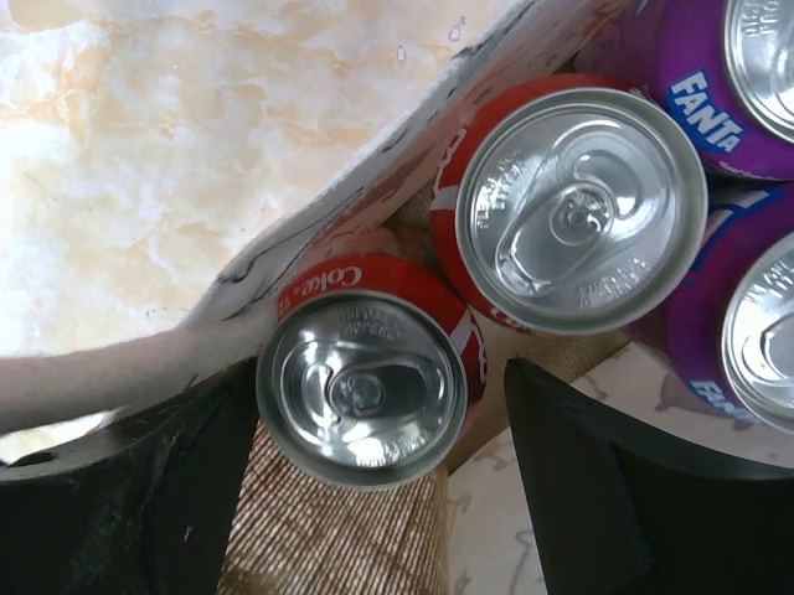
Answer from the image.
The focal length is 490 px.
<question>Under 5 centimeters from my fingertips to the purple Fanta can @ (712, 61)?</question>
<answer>No.</answer>
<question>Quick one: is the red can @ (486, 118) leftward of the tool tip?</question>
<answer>No.</answer>
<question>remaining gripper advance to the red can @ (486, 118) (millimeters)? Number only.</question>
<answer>22</answer>
